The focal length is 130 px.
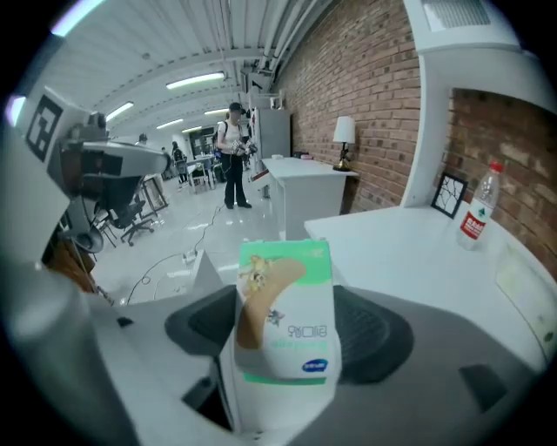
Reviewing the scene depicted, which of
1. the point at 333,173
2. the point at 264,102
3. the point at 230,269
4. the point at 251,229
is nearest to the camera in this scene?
the point at 333,173

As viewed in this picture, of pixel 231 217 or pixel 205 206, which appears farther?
pixel 205 206

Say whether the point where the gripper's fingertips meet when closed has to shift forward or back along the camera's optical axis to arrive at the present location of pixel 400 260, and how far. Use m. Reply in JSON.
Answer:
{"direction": "forward", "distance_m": 0.073}

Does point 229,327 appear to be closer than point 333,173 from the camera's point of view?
Yes

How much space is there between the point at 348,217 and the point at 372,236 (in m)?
0.08

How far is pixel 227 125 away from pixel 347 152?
152.0 cm

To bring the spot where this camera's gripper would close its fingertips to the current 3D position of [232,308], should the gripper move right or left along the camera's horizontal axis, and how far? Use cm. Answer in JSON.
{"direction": "left", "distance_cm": 2.7}

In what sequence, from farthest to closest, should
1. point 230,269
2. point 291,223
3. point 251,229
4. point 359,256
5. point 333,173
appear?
point 251,229 > point 230,269 > point 291,223 > point 333,173 > point 359,256

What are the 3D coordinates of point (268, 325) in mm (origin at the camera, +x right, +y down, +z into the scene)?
(-9, 67, 72)

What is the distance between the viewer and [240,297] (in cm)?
8.2

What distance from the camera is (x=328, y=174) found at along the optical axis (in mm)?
825

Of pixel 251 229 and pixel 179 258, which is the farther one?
pixel 251 229

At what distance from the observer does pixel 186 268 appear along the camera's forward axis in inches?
43.47

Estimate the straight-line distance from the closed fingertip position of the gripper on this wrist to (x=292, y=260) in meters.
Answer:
0.03

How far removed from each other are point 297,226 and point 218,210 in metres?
1.71

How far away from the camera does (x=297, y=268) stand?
0.09 metres

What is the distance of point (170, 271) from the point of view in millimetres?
1066

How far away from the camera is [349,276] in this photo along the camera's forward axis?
0.17 metres

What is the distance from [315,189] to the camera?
86.7cm

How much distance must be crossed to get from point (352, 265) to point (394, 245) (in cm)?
12.0

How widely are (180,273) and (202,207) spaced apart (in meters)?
1.59

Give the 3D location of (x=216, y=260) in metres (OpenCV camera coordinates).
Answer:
(-0.672, 0.390, 1.234)

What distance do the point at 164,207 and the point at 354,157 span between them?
3.67 meters

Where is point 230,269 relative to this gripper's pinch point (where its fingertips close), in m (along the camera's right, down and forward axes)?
(-0.477, 0.392, 1.033)

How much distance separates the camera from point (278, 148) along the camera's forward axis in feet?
6.59

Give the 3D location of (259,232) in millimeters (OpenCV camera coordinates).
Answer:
(-277, 128, 1617)

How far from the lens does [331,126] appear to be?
1038mm
